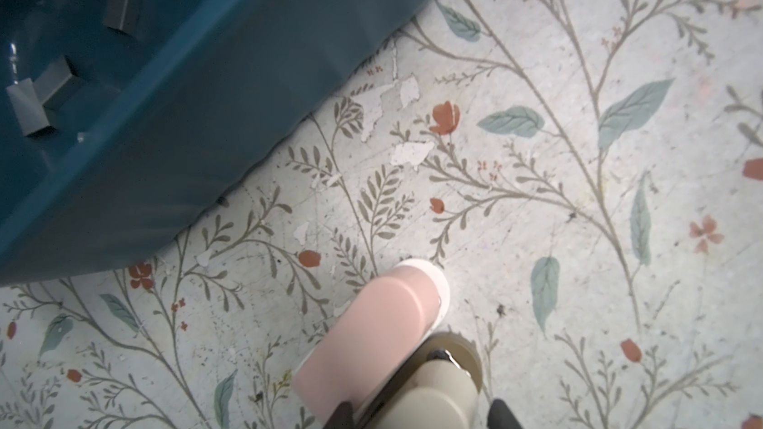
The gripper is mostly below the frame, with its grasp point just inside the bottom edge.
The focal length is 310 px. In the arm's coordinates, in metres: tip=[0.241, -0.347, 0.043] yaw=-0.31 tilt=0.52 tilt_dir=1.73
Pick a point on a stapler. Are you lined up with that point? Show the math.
Stapler: at (385, 343)
Where the gripper would land: (417, 420)
Error right in the image ≈ -0.009 m
Error up in the image ≈ 0.024 m
Image right, in the arm's axes = (cos(yaw), sin(yaw)) = (cos(-0.31), sin(-0.31)) = (0.952, -0.305)
Image up, in the arm's axes = (-sin(yaw), cos(yaw)) = (0.305, 0.952)
Move = error right × image right + error up × image up = -0.009 × (0.952, -0.305) + 0.024 × (0.305, 0.952) = (-0.001, 0.026) m
Target = tip + move = (0.241, -0.347) + (-0.001, 0.026) = (0.240, -0.321) m
Length of the move = √((-0.001)² + 0.026²) = 0.026 m
Lined up (within 0.02 m)? 0.026 ≥ 0.02, so no
